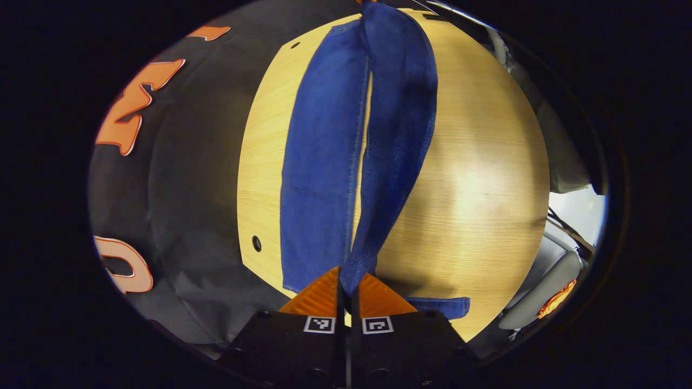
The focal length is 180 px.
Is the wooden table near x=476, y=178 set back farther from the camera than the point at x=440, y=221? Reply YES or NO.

NO

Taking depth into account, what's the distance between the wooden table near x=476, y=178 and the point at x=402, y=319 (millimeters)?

approx. 135 mm

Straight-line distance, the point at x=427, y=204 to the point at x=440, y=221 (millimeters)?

approx. 22 mm

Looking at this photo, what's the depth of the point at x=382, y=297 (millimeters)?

approx. 86 mm

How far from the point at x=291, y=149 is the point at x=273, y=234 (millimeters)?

approx. 164 mm

